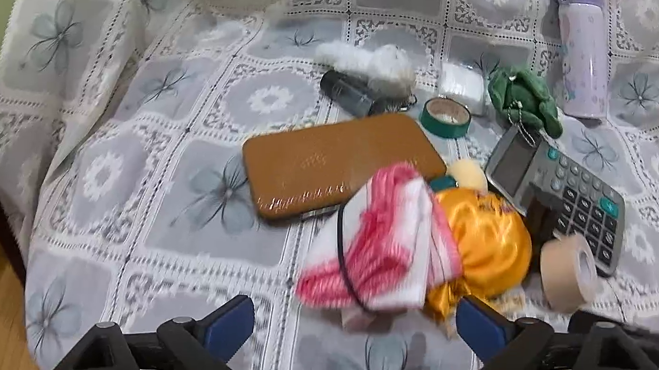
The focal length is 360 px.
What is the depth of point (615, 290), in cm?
21.6
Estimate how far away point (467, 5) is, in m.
0.345
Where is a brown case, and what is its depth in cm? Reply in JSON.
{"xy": [302, 170], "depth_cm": 24.5}
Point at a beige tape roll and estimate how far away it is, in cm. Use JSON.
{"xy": [566, 262], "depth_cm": 18.4}
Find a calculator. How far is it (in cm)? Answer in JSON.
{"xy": [593, 213], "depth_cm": 25.6}
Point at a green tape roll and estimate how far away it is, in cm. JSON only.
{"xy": [445, 118], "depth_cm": 31.1}
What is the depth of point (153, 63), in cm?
34.2
